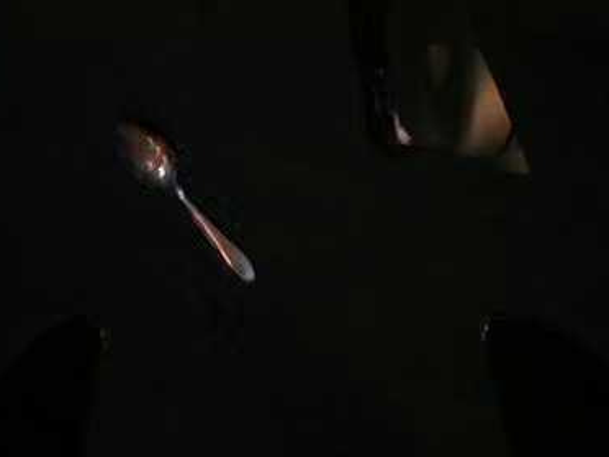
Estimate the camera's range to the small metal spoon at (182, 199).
18.3 inches.
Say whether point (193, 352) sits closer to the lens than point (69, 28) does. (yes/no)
No.
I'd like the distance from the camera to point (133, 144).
17.5 inches.
